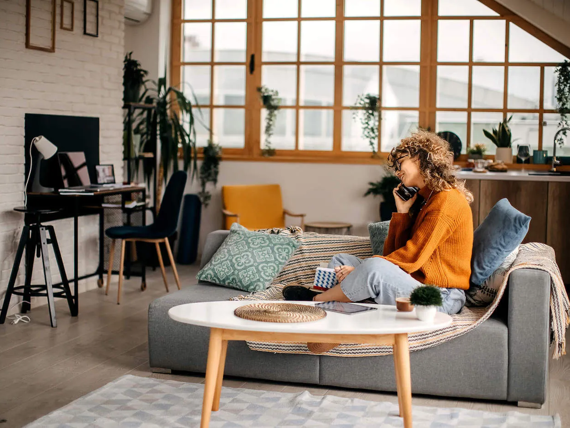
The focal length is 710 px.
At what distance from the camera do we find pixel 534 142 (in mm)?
6764

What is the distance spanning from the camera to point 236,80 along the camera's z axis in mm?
7304

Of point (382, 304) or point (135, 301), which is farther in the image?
point (135, 301)

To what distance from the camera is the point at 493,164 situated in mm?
6337

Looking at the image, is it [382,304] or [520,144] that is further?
[520,144]

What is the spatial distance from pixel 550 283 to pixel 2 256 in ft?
11.5

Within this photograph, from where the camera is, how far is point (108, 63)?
596 centimetres

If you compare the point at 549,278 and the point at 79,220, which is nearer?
the point at 549,278

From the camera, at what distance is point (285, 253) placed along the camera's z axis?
403cm

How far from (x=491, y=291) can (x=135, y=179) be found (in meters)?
4.30

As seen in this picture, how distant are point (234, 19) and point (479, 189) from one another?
3.05 m

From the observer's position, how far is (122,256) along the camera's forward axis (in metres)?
5.29

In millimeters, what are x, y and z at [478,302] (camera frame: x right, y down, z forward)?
(960, 441, 3514)

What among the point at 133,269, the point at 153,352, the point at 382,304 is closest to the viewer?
the point at 382,304

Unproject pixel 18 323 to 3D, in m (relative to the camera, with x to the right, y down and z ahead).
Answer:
(-1.74, 0.71, 4.66)

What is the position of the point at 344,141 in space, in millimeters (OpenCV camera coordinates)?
(596, -722, 7134)

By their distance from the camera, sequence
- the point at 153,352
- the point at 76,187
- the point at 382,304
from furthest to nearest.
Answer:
the point at 76,187 > the point at 153,352 > the point at 382,304

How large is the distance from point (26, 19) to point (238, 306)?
10.3ft

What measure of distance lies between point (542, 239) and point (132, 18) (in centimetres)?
440

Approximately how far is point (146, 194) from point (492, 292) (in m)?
4.16

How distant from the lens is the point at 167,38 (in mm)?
7351

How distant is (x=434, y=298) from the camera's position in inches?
103

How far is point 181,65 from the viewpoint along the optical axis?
24.3 feet
